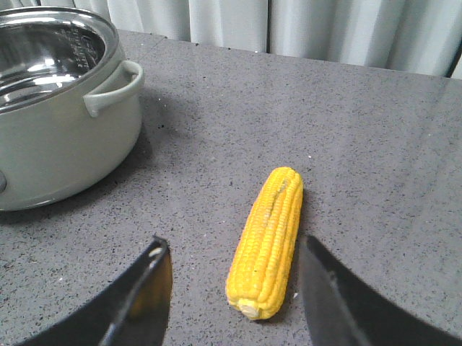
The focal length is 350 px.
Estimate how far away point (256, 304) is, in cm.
27.2
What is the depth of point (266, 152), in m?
0.45
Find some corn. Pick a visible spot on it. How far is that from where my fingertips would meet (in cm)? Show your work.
Where the fingertips would meet: pixel (235, 261), depth ≈ 11.7 cm
Corn: pixel (268, 237), depth ≈ 29.8 cm
Forward = object depth - fingertip depth = 29.8 - 11.7 = 18.1 cm
Right of the fingertips ≈ 2.8 cm
Down from the fingertips ≈ 2.9 cm
Straight-line distance = √(forward² + right² + down²) = √(18.1² + 2.8² + 2.9²) = 18.5 cm
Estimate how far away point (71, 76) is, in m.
0.48
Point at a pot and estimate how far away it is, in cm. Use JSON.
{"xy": [64, 137], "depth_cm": 33.3}
